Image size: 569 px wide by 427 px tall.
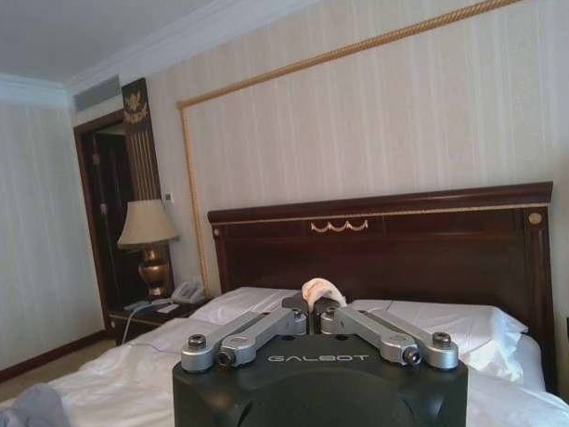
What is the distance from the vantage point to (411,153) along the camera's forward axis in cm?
180.6

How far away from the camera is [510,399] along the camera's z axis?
981 mm

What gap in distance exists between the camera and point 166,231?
8.447 ft

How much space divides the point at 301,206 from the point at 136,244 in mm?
1192

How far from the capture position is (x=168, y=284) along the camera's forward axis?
2.739 m

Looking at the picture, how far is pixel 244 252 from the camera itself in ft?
7.890

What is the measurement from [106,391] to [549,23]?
2.286 meters

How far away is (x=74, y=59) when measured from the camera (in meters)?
2.902

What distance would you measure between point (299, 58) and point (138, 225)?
1.512m

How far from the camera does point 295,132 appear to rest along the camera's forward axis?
7.031ft

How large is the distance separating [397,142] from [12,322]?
10.783 feet

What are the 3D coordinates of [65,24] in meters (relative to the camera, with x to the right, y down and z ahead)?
(-1.407, -1.214, 2.363)

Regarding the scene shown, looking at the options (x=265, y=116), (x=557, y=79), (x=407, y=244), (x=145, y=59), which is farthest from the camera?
(x=145, y=59)

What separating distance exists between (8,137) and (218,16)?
2.094 m

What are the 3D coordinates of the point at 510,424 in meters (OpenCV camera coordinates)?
(0.560, 0.525, 0.887)

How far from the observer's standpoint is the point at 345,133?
198.0cm

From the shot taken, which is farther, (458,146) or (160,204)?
(160,204)

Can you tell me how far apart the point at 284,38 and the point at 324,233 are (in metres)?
1.146

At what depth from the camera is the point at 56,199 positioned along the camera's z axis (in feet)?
10.860

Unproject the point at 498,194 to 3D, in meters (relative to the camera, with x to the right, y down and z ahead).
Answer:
(0.922, -0.082, 1.556)

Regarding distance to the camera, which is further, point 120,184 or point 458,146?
point 120,184

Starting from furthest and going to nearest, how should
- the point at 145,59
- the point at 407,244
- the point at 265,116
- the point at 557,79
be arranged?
the point at 145,59 → the point at 265,116 → the point at 407,244 → the point at 557,79
